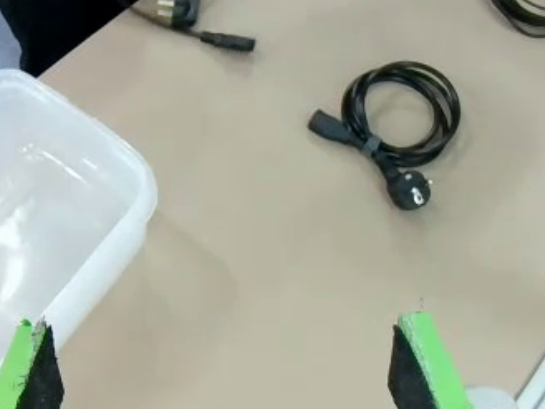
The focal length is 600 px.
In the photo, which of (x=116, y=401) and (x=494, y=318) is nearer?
(x=116, y=401)

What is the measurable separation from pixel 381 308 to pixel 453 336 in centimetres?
7.5

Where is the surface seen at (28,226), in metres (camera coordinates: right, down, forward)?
(-0.237, 0.023, 0.554)

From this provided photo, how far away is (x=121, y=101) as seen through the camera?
0.628 m

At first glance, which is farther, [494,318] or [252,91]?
[252,91]

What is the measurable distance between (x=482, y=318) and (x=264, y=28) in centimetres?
40.0

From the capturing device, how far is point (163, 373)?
516 millimetres

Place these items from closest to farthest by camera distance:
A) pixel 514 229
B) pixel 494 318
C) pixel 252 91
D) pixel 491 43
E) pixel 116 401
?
pixel 116 401 < pixel 494 318 < pixel 514 229 < pixel 252 91 < pixel 491 43

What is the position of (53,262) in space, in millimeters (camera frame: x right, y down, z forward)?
(-206, 57, 543)

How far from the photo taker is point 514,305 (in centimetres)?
56.0

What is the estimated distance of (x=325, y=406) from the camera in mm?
513

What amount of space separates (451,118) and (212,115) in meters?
0.258

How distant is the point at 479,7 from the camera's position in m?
0.718

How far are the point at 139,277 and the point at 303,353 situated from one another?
16.7cm

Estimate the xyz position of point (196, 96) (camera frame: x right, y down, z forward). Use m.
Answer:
(-0.081, -0.116, 0.636)

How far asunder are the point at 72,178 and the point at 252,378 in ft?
0.865

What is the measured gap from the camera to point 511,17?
0.702m

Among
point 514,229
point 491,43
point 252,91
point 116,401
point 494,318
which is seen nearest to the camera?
point 116,401

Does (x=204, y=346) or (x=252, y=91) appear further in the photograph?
(x=252, y=91)

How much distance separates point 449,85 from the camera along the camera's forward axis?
643 millimetres

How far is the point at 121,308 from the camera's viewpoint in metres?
0.537

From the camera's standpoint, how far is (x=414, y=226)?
58.8cm

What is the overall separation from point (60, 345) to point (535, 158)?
53.0cm
